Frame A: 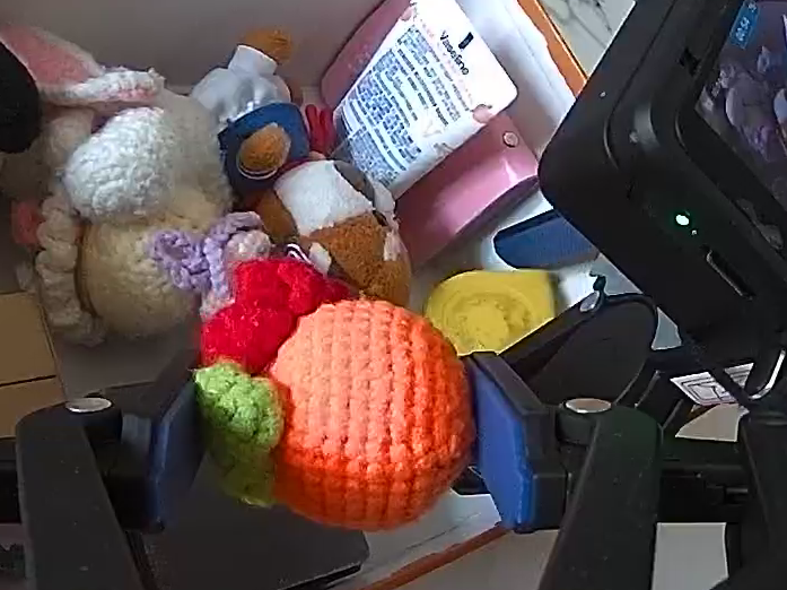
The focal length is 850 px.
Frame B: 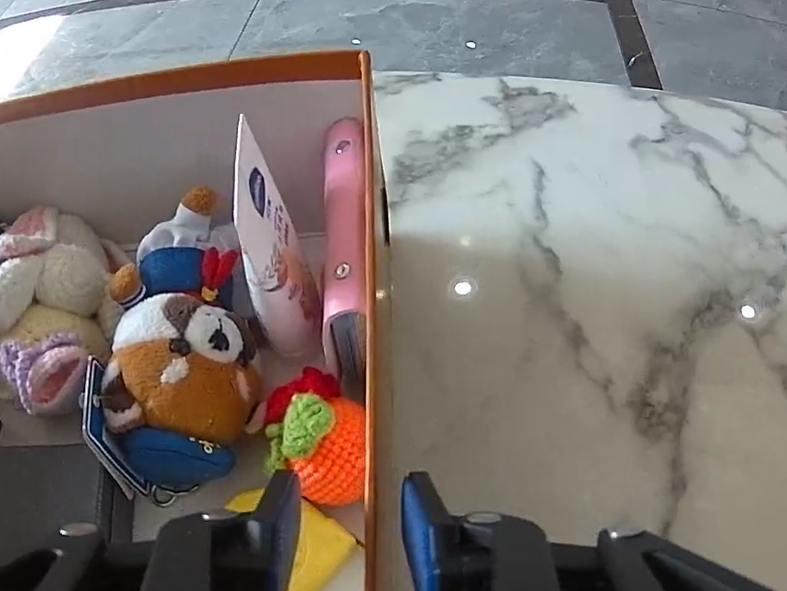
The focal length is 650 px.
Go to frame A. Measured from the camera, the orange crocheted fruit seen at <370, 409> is 0.128 m away.
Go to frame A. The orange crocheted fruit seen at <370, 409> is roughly 0.030 m across.
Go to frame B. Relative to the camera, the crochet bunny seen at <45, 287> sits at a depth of 0.246 m.
